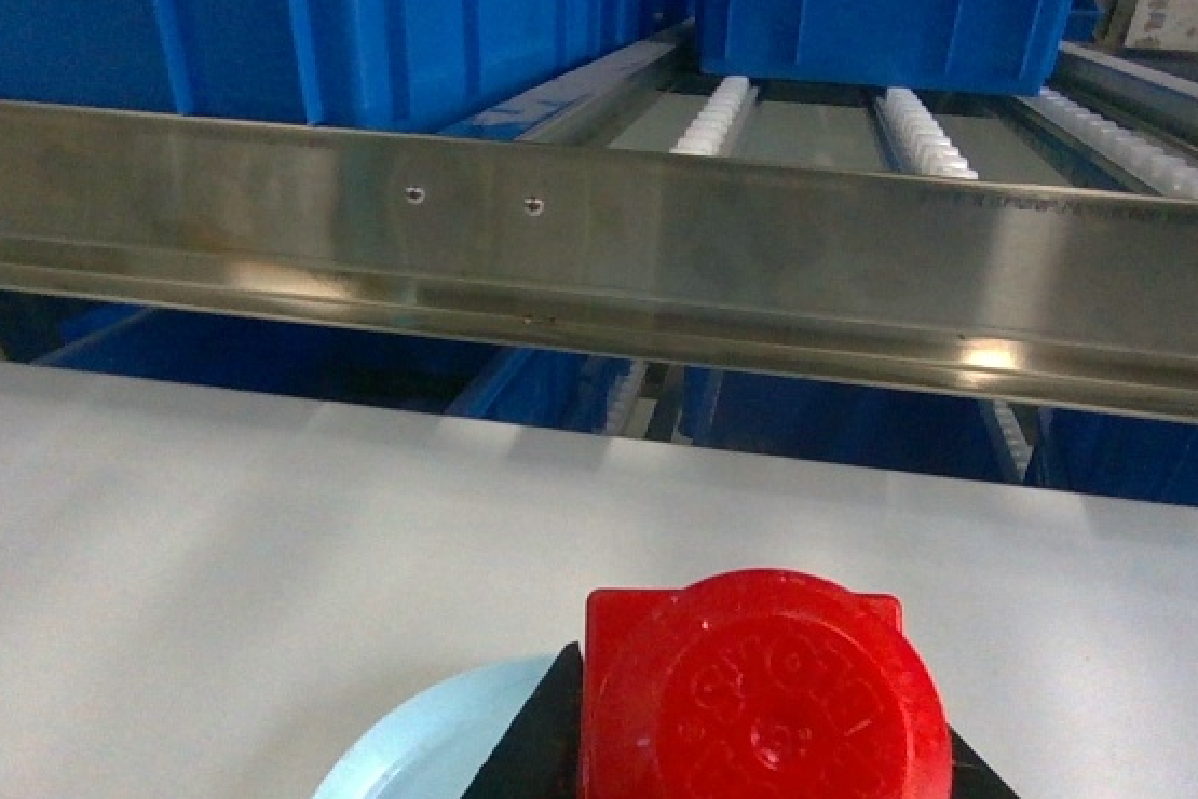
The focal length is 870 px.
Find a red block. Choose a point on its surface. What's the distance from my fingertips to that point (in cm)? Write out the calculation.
Where the fingertips would meet: pixel (717, 675), depth ≈ 10.1 cm
Red block: pixel (767, 759), depth ≈ 6.7 cm
Ahead = object depth - fingertip depth = 6.7 - 10.1 = -3.4 cm
Right of the fingertips ≈ 0.1 cm
Down from the fingertips ≈ -0.1 cm
Total distance = sqrt(ahead^2 + right^2 + down^2) = sqrt((-3.4)^2 + 0.1^2 + (-0.1)^2) = 3.4 cm
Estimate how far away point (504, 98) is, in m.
0.563
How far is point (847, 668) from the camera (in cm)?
6.9
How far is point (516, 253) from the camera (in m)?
0.409
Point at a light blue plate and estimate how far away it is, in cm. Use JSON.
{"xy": [393, 787], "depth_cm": 33.4}
